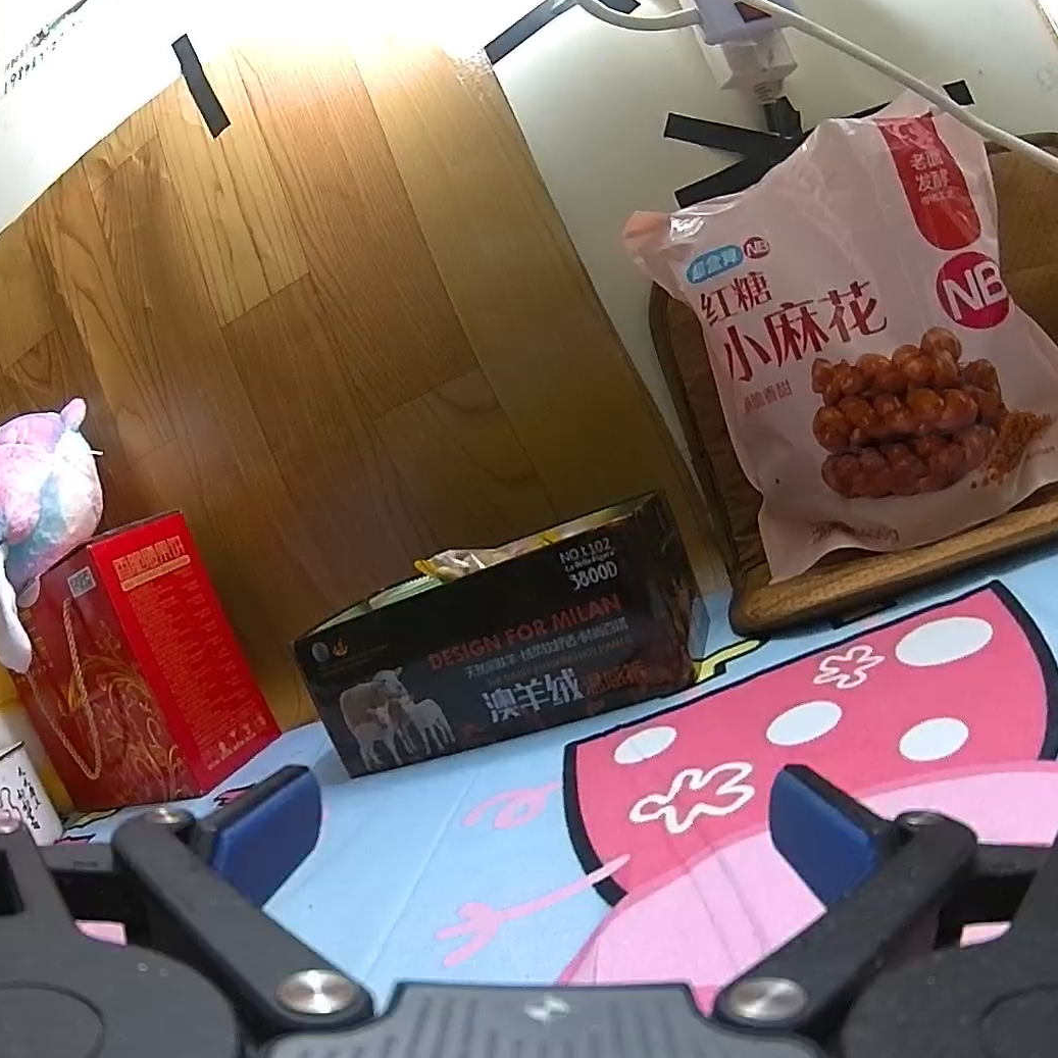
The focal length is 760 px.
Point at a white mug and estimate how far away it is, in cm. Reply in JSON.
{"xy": [1, 789], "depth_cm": 46.1}
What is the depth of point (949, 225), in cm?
31.9
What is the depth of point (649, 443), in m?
0.478
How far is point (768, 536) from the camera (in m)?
0.415
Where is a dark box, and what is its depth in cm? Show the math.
Position in the image: (591, 618)
Opposite edges: (478, 570), (536, 729)
Apparent size = sqrt((536 - 478)**2 + (729 - 570)**2) = 169 px
Actual size ~ 8.0 cm
Distance from the camera = focal length * actual size / apparent size = 760 * 8.0 / 169 = 36.0 cm
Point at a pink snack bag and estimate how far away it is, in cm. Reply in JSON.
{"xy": [892, 398], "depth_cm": 34.3}
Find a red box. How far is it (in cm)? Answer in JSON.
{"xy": [143, 702], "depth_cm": 47.1}
